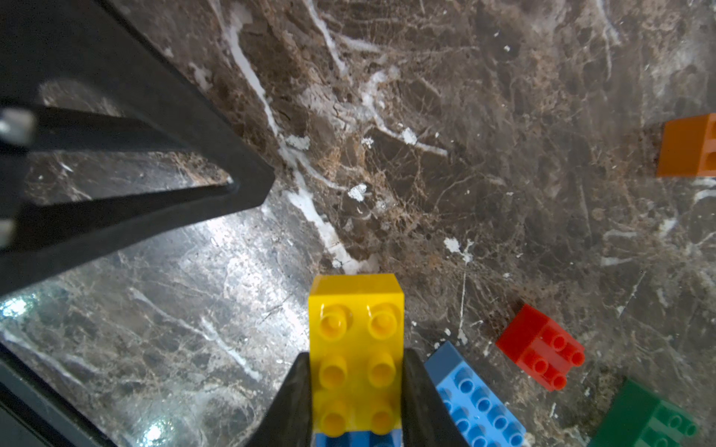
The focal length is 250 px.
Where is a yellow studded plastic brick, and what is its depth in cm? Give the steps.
Location: (356, 306)
Edges: (310, 356), (402, 354)
Apparent size = √((402 − 310)² + (356 − 354)²) = 92 px
Real size ≈ 3.1 cm
Depth = focal length × real size ÷ apparent size = 250 × 3.1 ÷ 92 = 8.4 cm
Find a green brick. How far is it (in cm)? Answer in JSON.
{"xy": [645, 421], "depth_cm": 16.3}
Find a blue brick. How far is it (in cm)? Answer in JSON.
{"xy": [488, 425], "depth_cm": 14.4}
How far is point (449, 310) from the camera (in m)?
0.154
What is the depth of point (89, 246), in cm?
6.2
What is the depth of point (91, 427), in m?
0.139
